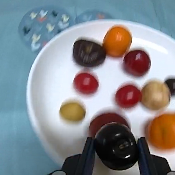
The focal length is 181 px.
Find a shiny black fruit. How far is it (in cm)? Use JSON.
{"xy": [115, 149], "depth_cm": 10.6}
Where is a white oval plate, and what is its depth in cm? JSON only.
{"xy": [44, 74], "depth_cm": 20.6}
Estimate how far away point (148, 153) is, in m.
0.098
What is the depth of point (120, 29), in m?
0.245
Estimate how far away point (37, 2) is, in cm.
30.4
